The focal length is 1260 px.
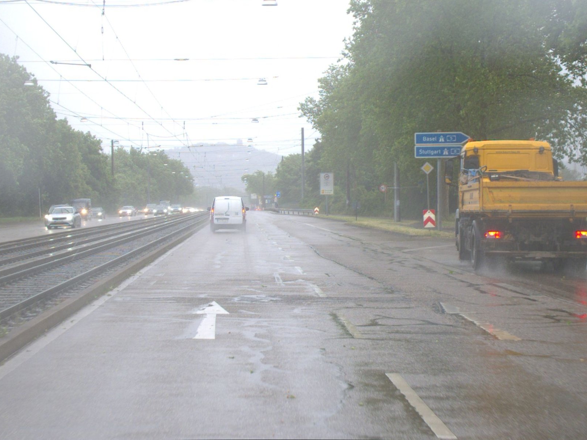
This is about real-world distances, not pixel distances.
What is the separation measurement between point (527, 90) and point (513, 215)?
1629 inches

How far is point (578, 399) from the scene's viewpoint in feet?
32.8

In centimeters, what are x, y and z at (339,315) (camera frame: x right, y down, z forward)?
(63, 128, 1699)

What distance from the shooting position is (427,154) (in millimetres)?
57383

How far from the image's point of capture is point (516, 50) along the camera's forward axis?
66.7 m

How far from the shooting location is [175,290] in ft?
70.1

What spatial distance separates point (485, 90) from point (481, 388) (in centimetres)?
5179

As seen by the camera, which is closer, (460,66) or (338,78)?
(338,78)

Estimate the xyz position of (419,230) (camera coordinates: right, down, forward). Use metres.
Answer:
(5.64, 0.48, 56.32)

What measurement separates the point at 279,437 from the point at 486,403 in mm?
2057

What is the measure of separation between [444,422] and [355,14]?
4931 centimetres

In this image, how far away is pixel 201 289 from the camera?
2141 centimetres

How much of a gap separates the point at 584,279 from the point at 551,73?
4228cm

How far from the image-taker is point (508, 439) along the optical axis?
819 cm

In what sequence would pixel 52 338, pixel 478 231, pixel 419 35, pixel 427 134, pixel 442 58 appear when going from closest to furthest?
pixel 52 338 → pixel 478 231 → pixel 427 134 → pixel 419 35 → pixel 442 58

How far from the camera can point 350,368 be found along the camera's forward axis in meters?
11.5

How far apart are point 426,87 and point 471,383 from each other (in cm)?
5724

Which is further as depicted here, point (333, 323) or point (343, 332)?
point (333, 323)

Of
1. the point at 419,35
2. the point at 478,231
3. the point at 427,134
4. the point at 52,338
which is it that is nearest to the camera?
the point at 52,338

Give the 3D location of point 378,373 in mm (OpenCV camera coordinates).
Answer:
(772, 1379, 11418)

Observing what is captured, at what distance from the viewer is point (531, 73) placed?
67.4 meters

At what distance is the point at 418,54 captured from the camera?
62300 mm

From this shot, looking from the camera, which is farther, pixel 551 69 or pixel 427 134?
pixel 551 69
